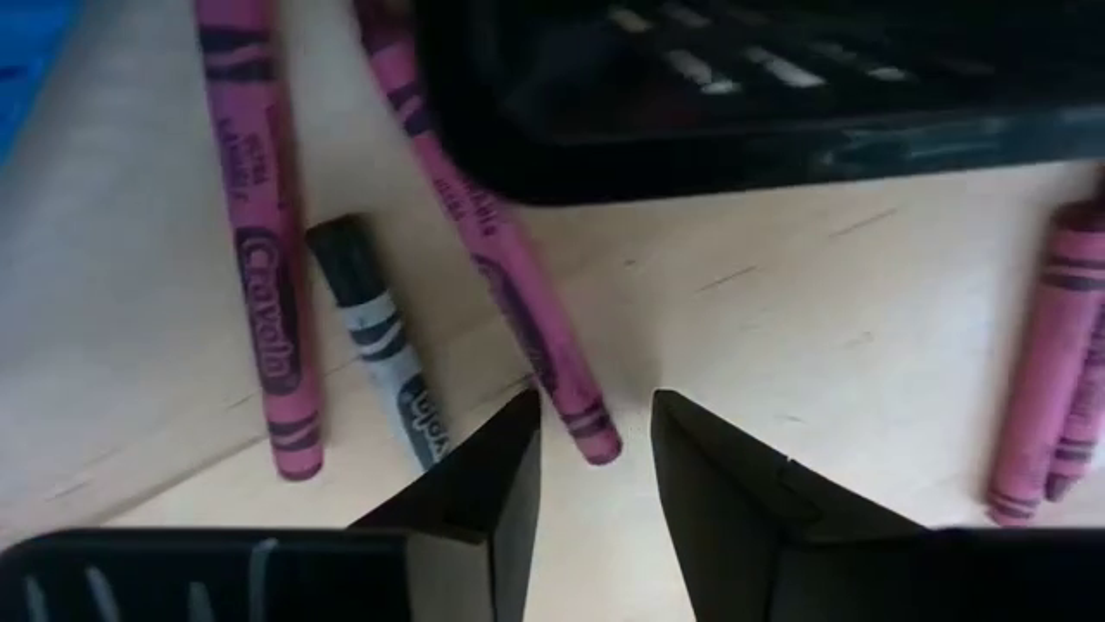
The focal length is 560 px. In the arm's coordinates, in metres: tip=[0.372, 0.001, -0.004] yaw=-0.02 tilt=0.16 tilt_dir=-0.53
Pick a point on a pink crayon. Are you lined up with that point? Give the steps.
Pink crayon: at (1067, 301)
Spot straight below the gripper: (605, 410)
Error right in the picture ≈ 0.095 m
Error up in the picture ≈ 0.019 m
Picture right, in the arm's axes = (cos(yaw), sin(yaw)) = (cos(-0.02), sin(-0.02)) = (1.000, -0.020)
Picture up, in the arm's axes = (-sin(yaw), cos(yaw)) = (0.020, 1.000)
Move = error right * picture right + error up * picture up = 0.095 * (1.000, -0.020) + 0.019 * (0.020, 1.000) = (0.095, 0.017) m
Goal = tip + move = (0.372, 0.001) + (0.095, 0.017) = (0.467, 0.018) m
Distance to move = sqrt(0.095^2 + 0.017^2) = 0.097 m
Lined up (within 0.02 m)? 0.097 >= 0.02, so no
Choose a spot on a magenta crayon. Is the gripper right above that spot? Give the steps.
Magenta crayon: at (247, 97)
Spot straight below the gripper: (605, 410)
Error right in the picture ≈ -0.053 m
Error up in the picture ≈ 0.058 m
Picture right, in the arm's axes = (cos(yaw), sin(yaw)) = (cos(-0.02), sin(-0.02)) = (1.000, -0.020)
Picture up, in the arm's axes = (-sin(yaw), cos(yaw)) = (0.020, 1.000)
Move = error right * picture right + error up * picture up = -0.053 * (1.000, -0.020) + 0.058 * (0.020, 1.000) = (-0.052, 0.059) m
Goal = tip + move = (0.372, 0.001) + (-0.052, 0.059) = (0.320, 0.060) m
Distance to move = sqrt((-0.052)^2 + 0.059^2) = 0.079 m
Lined up (within 0.02 m)? 0.079 >= 0.02, so no
